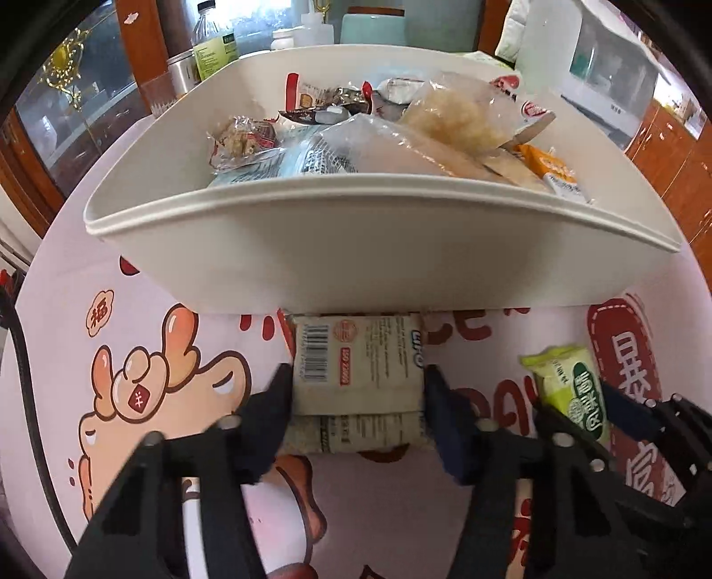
Q1. Quick one: the beige snack packet at (354, 364) narrower than 0.03 m?
A1. Nope

Q2. To move the beige snack packet at (354, 364) onto the spot where the white tray at (334, 242) is, which way and how far in camera left/right, up/down and forward/back? Answer in metres. Positive means right and down and forward.
A2. (-0.006, -0.046, -0.034)

